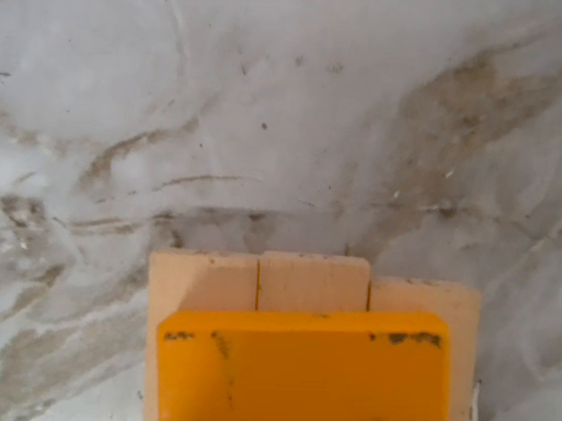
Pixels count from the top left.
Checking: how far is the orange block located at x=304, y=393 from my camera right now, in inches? 3.7 inches
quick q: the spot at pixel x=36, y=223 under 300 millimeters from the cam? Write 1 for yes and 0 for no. 1
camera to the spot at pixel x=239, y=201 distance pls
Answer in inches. 4.9 inches
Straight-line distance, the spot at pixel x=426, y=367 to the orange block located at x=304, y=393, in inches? 1.0 inches
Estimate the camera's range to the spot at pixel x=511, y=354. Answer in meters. 0.119 meters
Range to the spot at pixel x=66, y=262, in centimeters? 12.7 centimeters
